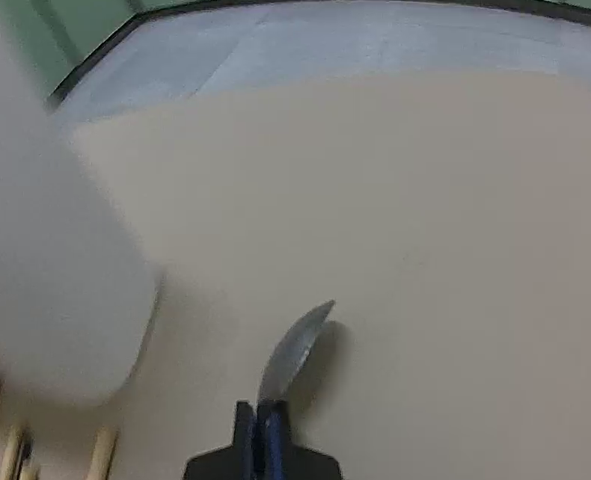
Question: I'm trying to tell which is farther from the camera, the table at (481, 235) or the metal spoon at (298, 351).
Answer: the table

Question: Find the distance between the surface at (72, 280) and the camera.
Answer: 4.5 inches

Question: Give an estimate of the distance between the table at (481, 235) and the metal spoon at (298, 351).
Answer: 3.1 inches

Question: Which is farther out, the surface at (218, 470) or the surface at (72, 439)?
Answer: the surface at (72, 439)

Question: Depth to the surface at (79, 321), please.
Answer: 4.7 inches

